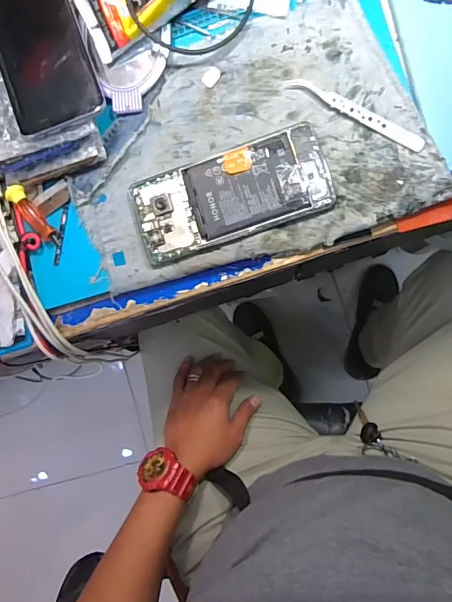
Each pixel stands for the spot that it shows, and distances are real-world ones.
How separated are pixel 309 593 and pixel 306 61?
0.42 m

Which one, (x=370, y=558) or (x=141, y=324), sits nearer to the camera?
(x=370, y=558)

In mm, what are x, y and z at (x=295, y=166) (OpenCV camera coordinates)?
(56, -109, 351)

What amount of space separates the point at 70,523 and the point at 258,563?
136.2cm

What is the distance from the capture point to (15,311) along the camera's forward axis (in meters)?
0.39

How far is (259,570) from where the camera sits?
359mm

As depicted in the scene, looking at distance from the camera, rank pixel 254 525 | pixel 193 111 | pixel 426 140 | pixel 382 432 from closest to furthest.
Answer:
pixel 426 140
pixel 193 111
pixel 254 525
pixel 382 432

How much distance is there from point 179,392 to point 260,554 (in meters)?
0.25

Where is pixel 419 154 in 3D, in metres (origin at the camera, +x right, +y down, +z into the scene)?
(0.151, -0.115, 0.340)

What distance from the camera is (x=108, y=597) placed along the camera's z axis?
17.33 inches

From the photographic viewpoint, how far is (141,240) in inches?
14.64

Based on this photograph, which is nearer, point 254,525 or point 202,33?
point 202,33

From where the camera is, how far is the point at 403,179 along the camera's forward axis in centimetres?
34.4

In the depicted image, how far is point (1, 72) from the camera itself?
0.36 metres

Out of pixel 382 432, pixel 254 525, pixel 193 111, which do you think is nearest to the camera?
pixel 193 111

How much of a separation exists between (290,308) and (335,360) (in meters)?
0.18

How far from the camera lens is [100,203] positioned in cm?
37.9

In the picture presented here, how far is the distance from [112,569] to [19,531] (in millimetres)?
1175

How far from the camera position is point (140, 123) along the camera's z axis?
1.224ft

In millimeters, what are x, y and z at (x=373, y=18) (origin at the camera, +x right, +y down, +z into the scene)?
(119, -229, 349)

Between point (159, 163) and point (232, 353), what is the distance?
347mm

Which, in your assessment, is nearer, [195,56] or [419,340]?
[195,56]

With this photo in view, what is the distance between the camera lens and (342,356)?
1137mm
